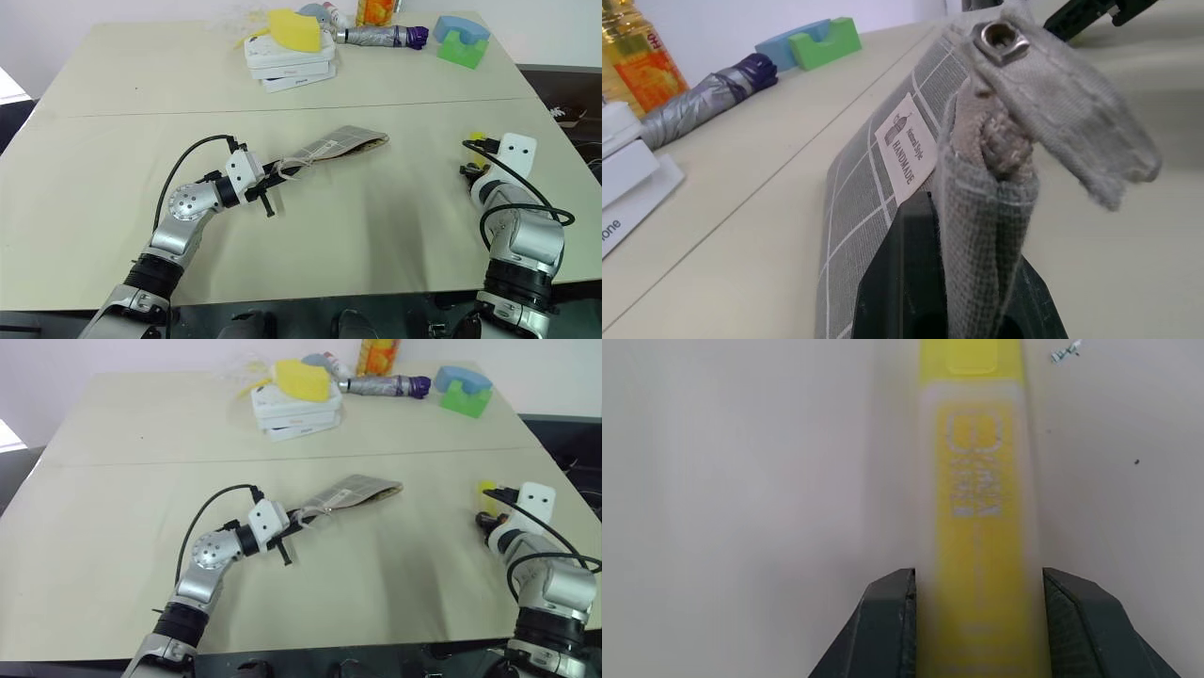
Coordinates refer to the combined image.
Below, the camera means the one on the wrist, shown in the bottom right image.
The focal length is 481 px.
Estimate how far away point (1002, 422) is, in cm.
9.3
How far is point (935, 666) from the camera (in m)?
0.079
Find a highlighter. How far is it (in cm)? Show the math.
Location: (978, 504)
Opposite edges: (919, 511), (1036, 510)
Size in pixels = √((1036 − 919)² + (511 − 510)²) = 117 px
Actual size ≈ 2.1 cm
Distance = focal length × actual size ÷ size in pixels = 481 × 2.1 ÷ 117 = 8.6 cm
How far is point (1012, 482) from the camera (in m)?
0.089
